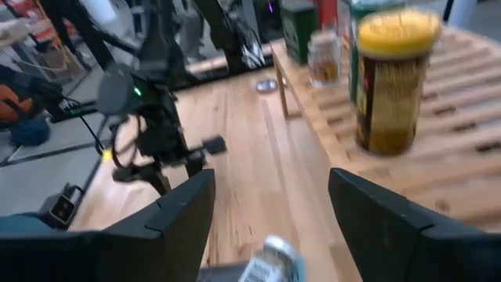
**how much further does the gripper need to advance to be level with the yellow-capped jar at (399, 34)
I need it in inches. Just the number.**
2.9

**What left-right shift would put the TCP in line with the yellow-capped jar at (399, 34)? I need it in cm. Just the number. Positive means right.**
8.4

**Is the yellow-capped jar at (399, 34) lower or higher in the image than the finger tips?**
higher

